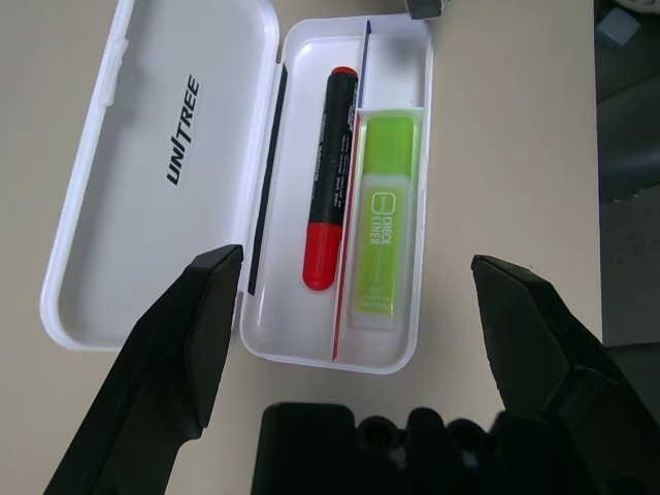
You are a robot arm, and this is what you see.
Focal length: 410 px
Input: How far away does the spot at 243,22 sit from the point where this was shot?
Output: 222 millimetres
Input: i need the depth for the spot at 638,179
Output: 368 millimetres
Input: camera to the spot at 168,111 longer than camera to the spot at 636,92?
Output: no
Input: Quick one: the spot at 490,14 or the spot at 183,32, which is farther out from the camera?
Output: the spot at 490,14
